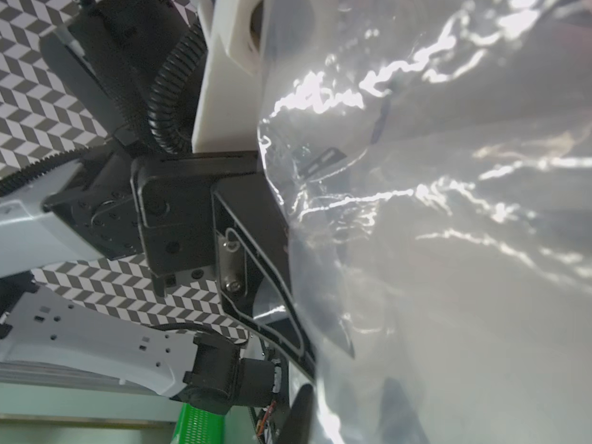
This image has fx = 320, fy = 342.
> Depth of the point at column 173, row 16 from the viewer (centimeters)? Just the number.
17.0
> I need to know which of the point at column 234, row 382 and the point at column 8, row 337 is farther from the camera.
point at column 234, row 382
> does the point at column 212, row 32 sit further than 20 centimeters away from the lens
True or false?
false
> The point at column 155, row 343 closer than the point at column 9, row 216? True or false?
false
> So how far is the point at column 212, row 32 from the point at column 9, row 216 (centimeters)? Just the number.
22.4
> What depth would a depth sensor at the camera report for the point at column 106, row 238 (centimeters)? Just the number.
22.9
